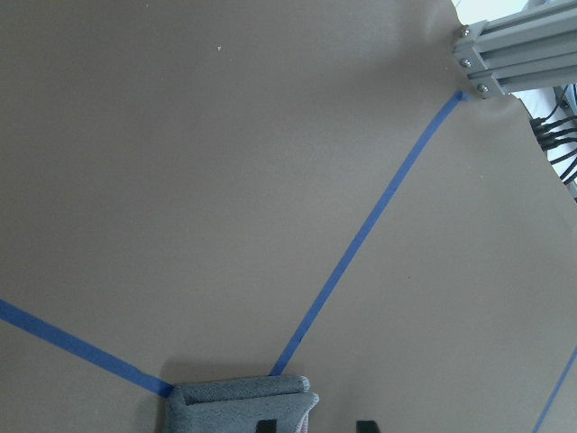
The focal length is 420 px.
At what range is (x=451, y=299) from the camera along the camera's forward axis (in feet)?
1.418

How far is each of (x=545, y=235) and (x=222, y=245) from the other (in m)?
0.391

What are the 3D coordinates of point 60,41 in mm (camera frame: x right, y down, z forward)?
(-136, -106, 249)

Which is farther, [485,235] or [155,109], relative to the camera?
[485,235]

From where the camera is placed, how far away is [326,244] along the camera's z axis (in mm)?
354

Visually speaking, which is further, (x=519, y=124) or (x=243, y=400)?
(x=519, y=124)

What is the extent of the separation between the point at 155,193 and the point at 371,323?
228mm

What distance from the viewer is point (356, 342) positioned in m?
0.383

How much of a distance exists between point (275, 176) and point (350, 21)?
13.9 cm

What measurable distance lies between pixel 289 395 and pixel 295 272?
0.098 metres

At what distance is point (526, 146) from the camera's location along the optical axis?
0.451 metres

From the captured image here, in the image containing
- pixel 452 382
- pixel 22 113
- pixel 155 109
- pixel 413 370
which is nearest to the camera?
pixel 22 113

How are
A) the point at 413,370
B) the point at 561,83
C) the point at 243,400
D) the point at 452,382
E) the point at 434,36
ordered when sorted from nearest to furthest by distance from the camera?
the point at 243,400
the point at 561,83
the point at 434,36
the point at 413,370
the point at 452,382

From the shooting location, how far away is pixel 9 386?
0.260 metres

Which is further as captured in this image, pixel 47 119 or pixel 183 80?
pixel 183 80

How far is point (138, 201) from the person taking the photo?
28.1 centimetres

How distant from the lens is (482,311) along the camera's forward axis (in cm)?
45.7

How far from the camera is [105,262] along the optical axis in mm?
277

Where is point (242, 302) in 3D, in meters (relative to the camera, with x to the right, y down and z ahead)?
(-0.035, 0.066, 0.326)

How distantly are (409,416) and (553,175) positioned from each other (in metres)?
0.313

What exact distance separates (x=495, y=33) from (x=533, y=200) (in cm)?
20.4

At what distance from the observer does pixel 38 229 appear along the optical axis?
10.10 inches

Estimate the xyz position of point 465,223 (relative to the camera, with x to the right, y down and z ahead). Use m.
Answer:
(0.180, 0.005, 0.426)
